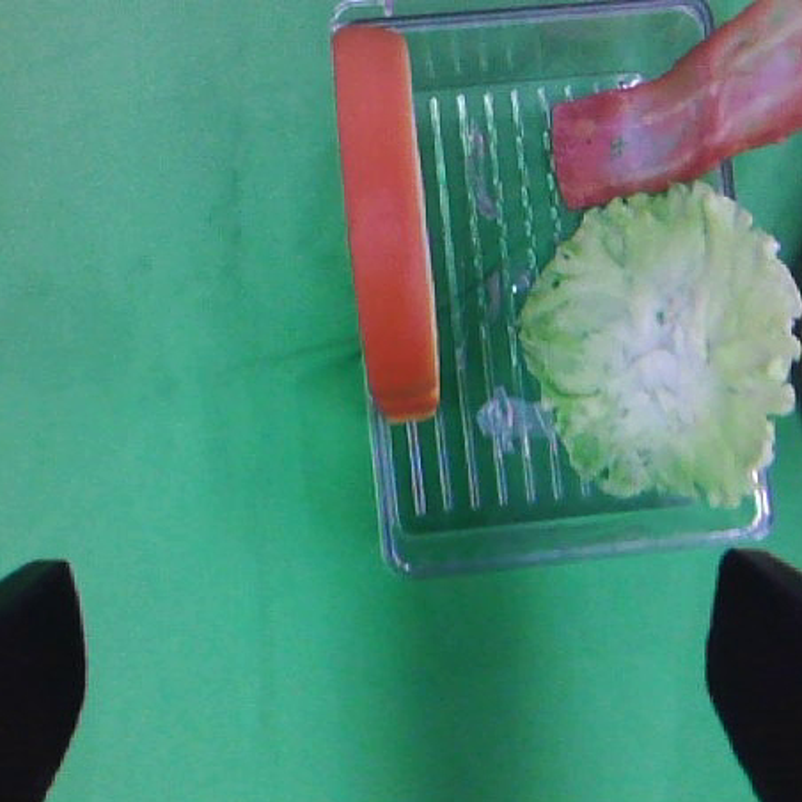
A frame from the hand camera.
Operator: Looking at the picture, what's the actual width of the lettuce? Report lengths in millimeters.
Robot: 103 mm
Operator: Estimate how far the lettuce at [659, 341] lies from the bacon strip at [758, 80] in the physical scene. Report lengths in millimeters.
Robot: 96 mm
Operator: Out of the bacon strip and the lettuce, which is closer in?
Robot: The bacon strip
